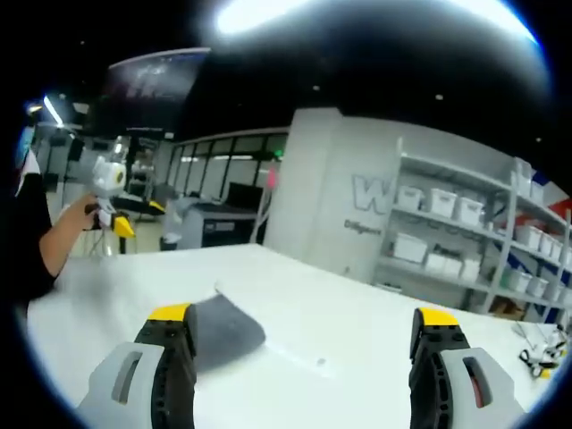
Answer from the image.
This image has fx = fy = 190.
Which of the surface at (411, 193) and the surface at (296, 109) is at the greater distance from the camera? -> surface at (296, 109)
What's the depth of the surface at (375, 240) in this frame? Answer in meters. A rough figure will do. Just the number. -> 2.3
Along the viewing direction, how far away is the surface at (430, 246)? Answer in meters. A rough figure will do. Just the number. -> 2.0
